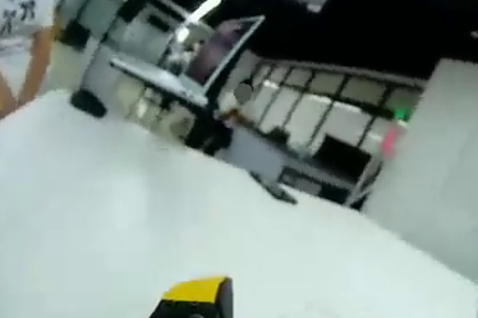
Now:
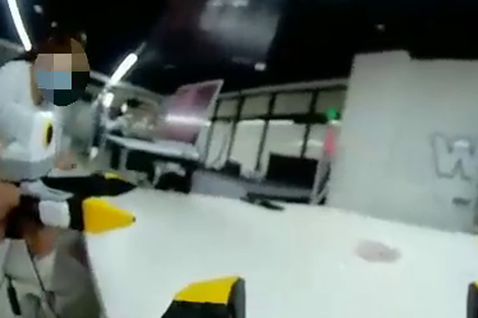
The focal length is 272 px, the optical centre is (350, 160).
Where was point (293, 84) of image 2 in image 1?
[370, 72]
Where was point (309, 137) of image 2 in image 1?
[371, 130]
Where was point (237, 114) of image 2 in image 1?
[305, 85]
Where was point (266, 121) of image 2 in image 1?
[332, 102]
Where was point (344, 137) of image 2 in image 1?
[406, 140]
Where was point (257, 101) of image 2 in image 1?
[329, 79]
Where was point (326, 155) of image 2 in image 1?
[382, 153]
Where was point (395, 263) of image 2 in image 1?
out of view
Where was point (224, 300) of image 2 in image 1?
on the gripper
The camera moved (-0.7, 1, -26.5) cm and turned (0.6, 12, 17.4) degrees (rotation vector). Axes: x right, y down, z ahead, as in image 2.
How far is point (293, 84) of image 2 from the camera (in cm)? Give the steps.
Match in image 1: (370, 72)
Lens distortion: small
Without the rotation = (370, 72) rotated by (-0.6, -12, -17.4) degrees = (286, 80)
Disparity in x = 286 − 293 = -7 px, too small to triangulate
Depth by eye ≈ 457.1 cm
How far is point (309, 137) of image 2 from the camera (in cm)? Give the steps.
Match in image 1: (371, 130)
Lens distortion: small
Without the rotation = (371, 130) rotated by (-0.6, -12, -17.4) degrees = (305, 136)
Disparity in x = 305 − 309 = -4 px, too small to triangulate
Depth by eye ≈ 440.0 cm
